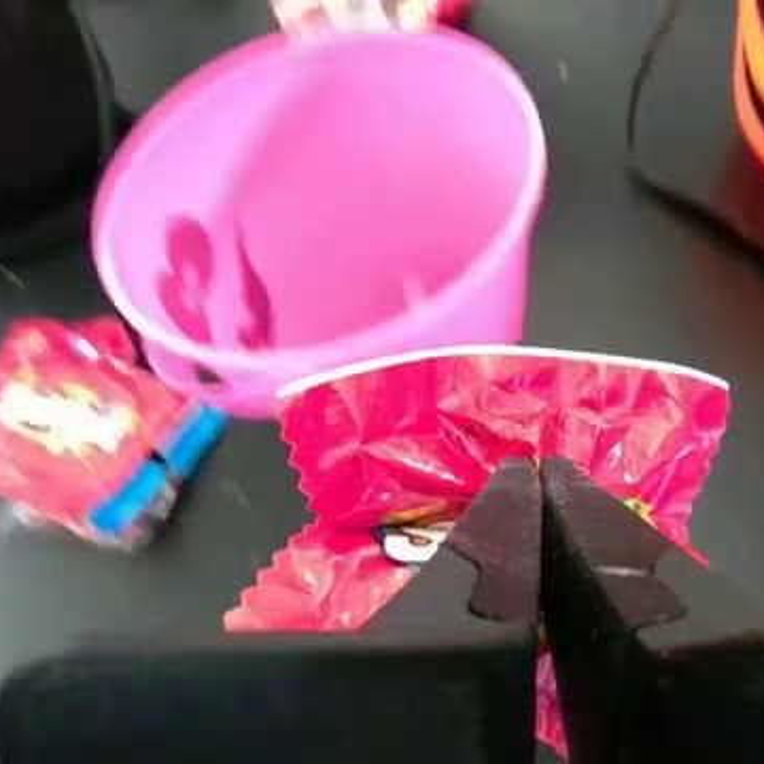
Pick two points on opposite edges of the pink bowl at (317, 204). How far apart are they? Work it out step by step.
Actual span ≈ 14.0 cm
Edges: (100, 277), (544, 142)
Span in the image = √((544 − 100)² + (277 − 142)²) = 464 px
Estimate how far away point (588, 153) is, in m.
0.363
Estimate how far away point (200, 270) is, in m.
0.262
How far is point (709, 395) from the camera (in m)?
0.128
